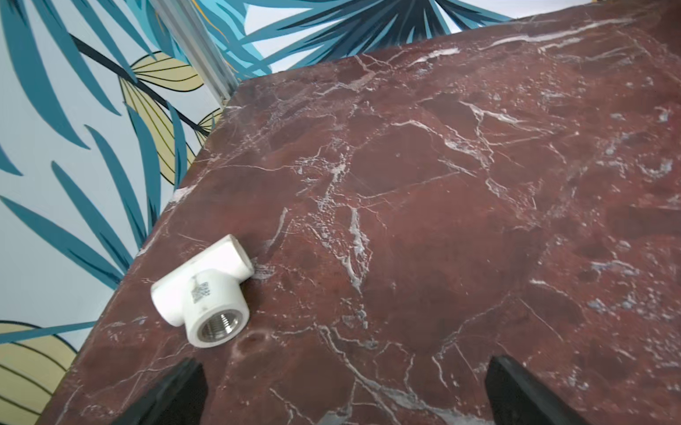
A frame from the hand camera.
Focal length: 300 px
the spot at 202,79 → the white tee fitting seen at 203,294 length ... 0.382 m
the spot at 507,424 → the spot at 449,208 length ... 0.146 m
estimated depth of the spot at 261,117 ... 0.369 m
the spot at 518,31 / the spot at 342,381 distance ... 0.358 m
true distance the spot at 261,117 to the spot at 4,218 ... 0.246 m
